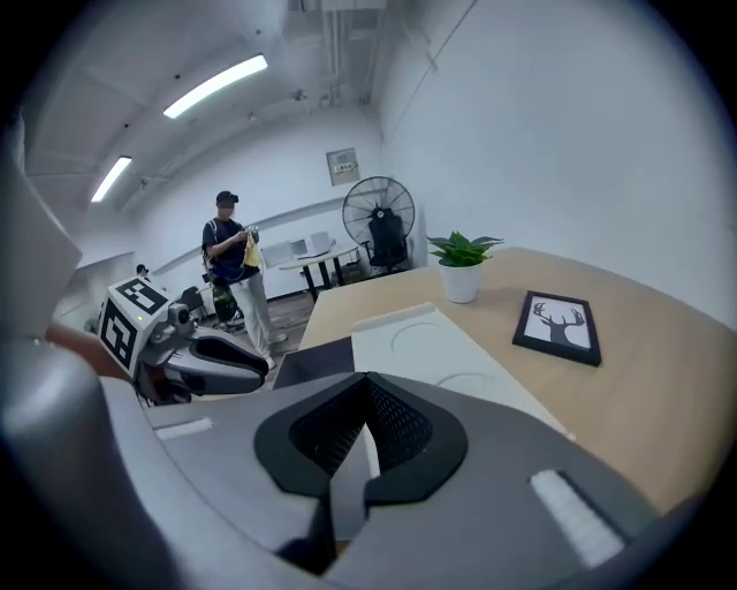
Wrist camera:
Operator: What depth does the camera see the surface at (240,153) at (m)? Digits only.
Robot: 2.098
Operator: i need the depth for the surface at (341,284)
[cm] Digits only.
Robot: 238.8
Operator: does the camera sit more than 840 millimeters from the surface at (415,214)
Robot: yes
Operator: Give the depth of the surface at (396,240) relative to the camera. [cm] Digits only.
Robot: 231.9
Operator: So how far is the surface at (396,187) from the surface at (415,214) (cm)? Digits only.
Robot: 47.5
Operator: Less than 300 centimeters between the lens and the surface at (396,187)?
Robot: yes
